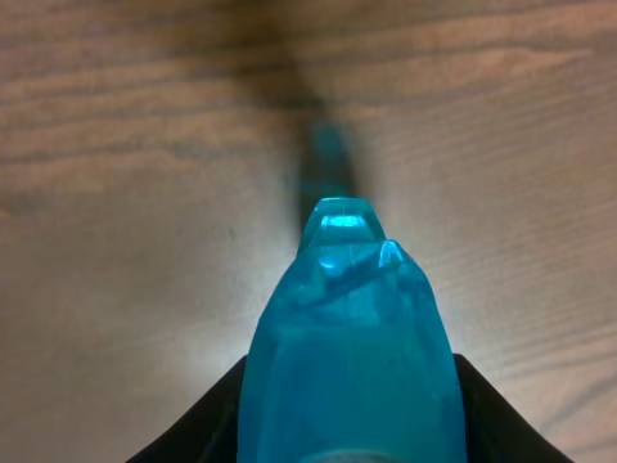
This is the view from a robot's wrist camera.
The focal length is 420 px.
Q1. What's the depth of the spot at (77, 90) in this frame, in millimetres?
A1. 193 mm

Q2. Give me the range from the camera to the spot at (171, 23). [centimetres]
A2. 18.7 cm

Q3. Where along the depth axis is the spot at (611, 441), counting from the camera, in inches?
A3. 10.0 in

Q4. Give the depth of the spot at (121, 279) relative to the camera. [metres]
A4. 0.215 m

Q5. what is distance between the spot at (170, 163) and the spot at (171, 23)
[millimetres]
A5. 61 mm

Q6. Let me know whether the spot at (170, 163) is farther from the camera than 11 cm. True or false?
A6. true

